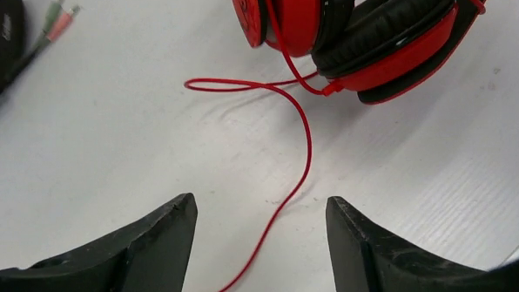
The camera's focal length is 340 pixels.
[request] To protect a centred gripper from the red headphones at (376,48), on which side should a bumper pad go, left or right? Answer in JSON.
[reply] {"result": "right"}
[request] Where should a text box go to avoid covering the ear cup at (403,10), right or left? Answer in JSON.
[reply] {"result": "left"}
